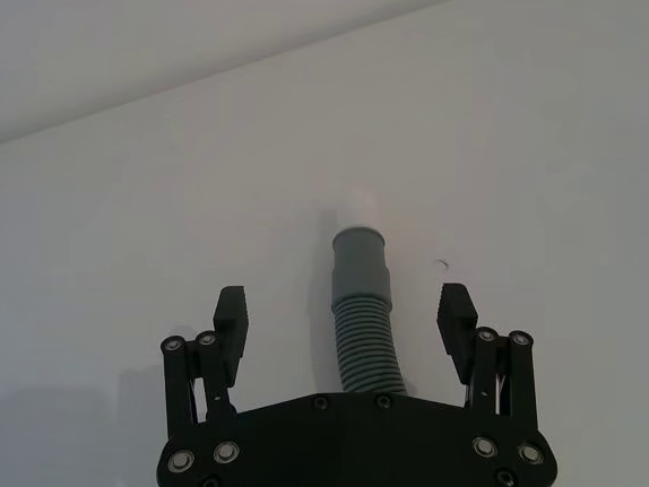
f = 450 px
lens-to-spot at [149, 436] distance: 20.8 cm
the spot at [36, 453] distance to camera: 21.2 cm
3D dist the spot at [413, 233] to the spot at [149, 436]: 16.9 cm
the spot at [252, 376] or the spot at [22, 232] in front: the spot at [252, 376]
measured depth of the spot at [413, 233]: 24.9 cm
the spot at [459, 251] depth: 23.9 cm
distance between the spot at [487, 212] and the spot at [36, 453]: 26.2 cm
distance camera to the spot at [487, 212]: 24.9 cm
